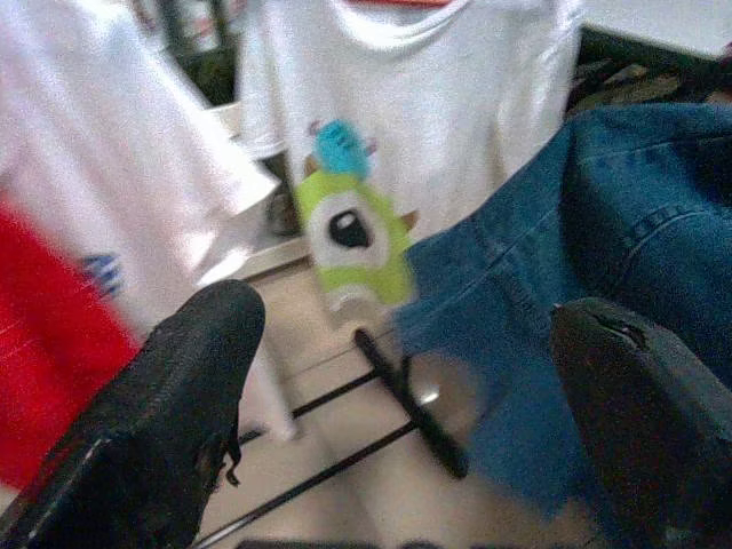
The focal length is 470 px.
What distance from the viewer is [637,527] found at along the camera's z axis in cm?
7.0

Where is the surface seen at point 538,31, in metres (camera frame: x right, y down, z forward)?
(0.163, -0.234, 0.436)

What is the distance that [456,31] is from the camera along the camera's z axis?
0.45 metres

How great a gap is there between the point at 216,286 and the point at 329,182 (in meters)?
0.49

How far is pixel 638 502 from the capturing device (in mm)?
70

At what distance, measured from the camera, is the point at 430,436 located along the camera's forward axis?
32.39 inches

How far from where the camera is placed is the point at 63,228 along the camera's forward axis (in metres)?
0.34

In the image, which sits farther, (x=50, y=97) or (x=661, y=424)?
(x=50, y=97)

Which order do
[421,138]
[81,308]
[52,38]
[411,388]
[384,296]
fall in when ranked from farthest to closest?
[411,388]
[384,296]
[421,138]
[81,308]
[52,38]

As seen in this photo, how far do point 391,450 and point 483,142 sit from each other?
55.7 centimetres

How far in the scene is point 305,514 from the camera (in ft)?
2.49

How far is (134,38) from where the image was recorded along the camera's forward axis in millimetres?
245

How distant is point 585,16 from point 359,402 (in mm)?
691

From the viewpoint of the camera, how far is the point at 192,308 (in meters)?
0.08

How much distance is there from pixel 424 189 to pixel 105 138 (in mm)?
353

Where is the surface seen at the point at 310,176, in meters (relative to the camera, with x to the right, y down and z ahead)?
(-0.070, -0.124, 0.574)

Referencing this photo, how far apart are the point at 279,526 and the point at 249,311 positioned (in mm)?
771

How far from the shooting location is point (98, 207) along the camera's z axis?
0.32 meters

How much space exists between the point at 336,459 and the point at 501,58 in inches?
26.24

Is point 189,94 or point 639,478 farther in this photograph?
point 189,94

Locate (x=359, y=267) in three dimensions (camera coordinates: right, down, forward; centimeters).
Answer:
(-1.1, -1.4, 65.4)

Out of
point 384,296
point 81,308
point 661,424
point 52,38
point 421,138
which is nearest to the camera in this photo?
point 661,424

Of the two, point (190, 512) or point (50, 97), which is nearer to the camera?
point (190, 512)
